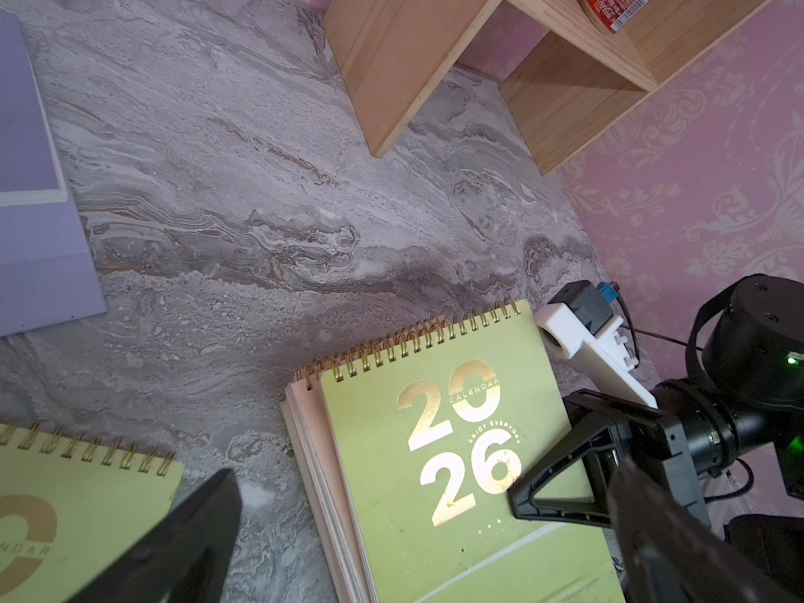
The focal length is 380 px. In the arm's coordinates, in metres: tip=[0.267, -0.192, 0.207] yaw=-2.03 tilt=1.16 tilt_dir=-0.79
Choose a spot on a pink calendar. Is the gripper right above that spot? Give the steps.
Pink calendar: at (310, 444)
Going straight down, the gripper lands at: (233, 514)
Offset right in the picture ≈ 0.027 m
Offset up in the picture ≈ 0.035 m
Picture right, in the arm's axes = (cos(yaw), sin(yaw)) = (cos(-2.03), sin(-2.03)) = (-0.443, -0.896)
Picture up, in the arm's axes = (-sin(yaw), cos(yaw)) = (0.896, -0.443)
Move = offset right · picture right + offset up · picture up = 0.027 · (-0.443, -0.896) + 0.035 · (0.896, -0.443) = (0.019, -0.040) m
New position = tip + move = (0.267, -0.192) + (0.019, -0.040) = (0.286, -0.232) m
Length of the move = √(0.019² + (-0.040)²) = 0.044 m
Lined up (within 0.02 m)? 0.044 ≥ 0.02, so no
